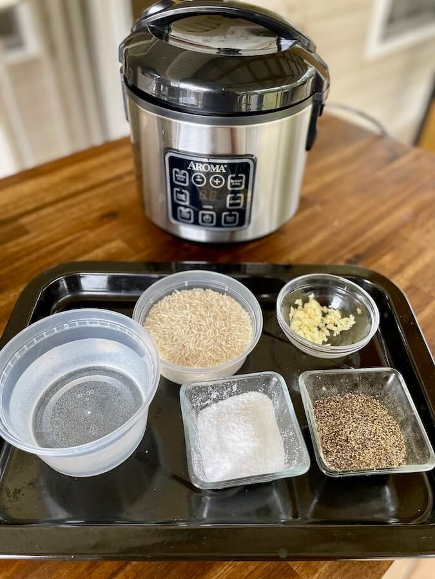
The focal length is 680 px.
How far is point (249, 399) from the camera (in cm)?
54.5
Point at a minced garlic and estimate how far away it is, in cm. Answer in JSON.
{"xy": [318, 320], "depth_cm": 61.5}
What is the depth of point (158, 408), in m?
0.549
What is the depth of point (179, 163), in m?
0.598
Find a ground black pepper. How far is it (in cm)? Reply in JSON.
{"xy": [357, 433], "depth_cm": 53.0}
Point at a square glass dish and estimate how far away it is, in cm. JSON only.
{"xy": [226, 391], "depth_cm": 55.2}
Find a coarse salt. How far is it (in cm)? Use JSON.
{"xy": [240, 438], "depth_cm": 51.9}
